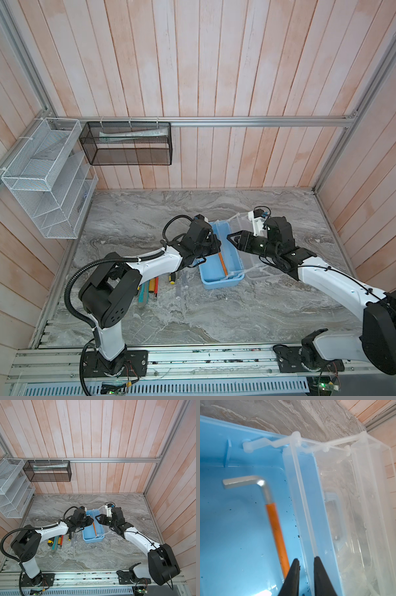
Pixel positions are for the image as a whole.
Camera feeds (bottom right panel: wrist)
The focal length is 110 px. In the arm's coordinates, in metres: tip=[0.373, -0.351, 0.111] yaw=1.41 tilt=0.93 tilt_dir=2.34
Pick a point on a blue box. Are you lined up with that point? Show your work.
Blue box: at (203, 519)
Spot straight below the gripper: (266, 549)
Gap right in the image ≈ -0.074 m
Gap up in the image ≈ 0.039 m
Image right, in the arm's axes = (cos(yaw), sin(yaw)) = (cos(1.41), sin(1.41)) = (0.160, 0.987)
Image up, in the arm's axes = (-sin(yaw), cos(yaw)) = (-0.987, 0.160)
Move = gap right × image right + gap up × image up = -0.074 × (0.160, 0.987) + 0.039 × (-0.987, 0.160) = (-0.050, -0.067) m
Target = tip + move = (0.373, -0.351) + (-0.050, -0.067) = (0.323, -0.418) m
Distance to move = √((-0.050)² + (-0.067)²) = 0.084 m
Lined up (within 0.02 m)? 0.084 ≥ 0.02, so no
